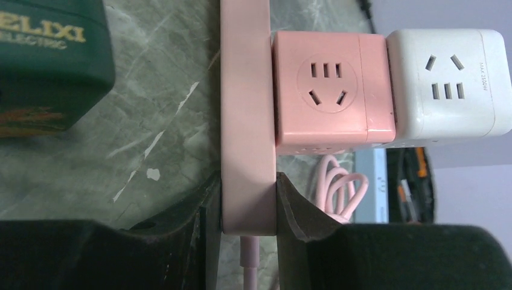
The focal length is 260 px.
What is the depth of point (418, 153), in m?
0.541
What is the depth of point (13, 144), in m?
0.092
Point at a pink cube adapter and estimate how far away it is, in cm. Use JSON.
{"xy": [332, 90], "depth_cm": 12.8}
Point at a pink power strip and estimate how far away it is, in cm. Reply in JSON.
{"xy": [244, 108], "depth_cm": 13.1}
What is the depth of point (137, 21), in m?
0.134
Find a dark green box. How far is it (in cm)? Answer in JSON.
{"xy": [48, 54], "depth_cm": 5.4}
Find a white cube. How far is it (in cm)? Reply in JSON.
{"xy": [447, 84], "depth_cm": 12.5}
